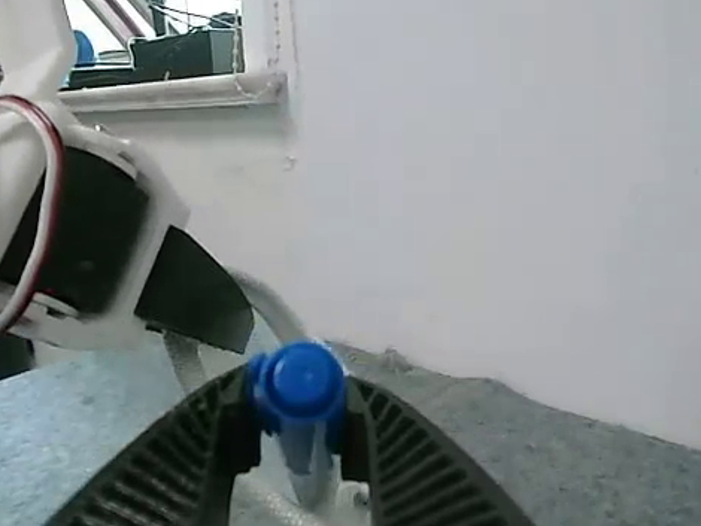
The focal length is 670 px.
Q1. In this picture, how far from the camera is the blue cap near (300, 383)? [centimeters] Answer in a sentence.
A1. The blue cap near (300, 383) sits 11.2 cm from the camera.

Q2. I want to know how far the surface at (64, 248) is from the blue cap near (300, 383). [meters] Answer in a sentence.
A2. Taking depth into account, the surface at (64, 248) and the blue cap near (300, 383) are 0.068 m apart.

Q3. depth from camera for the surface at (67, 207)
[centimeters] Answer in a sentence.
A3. The surface at (67, 207) sits 14.5 cm from the camera.

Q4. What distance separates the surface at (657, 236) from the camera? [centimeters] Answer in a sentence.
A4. The distance from the camera to the surface at (657, 236) is 44.4 cm.

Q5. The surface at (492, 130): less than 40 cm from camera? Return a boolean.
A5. false

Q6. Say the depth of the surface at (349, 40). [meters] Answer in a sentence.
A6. The camera is separated from the surface at (349, 40) by 0.600 m.

